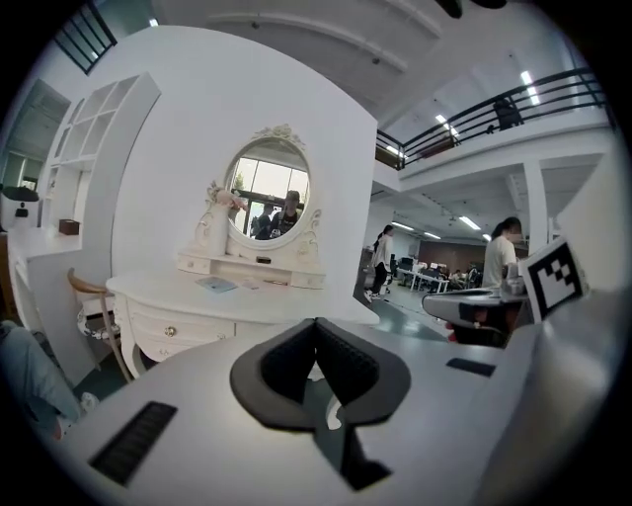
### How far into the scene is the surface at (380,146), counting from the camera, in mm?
2759 mm

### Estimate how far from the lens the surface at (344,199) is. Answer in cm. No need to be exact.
87 cm

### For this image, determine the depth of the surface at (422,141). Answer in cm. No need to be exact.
240 cm

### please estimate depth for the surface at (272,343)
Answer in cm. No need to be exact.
7 cm

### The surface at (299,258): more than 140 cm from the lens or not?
No

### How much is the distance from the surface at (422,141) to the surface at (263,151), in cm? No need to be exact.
361 cm

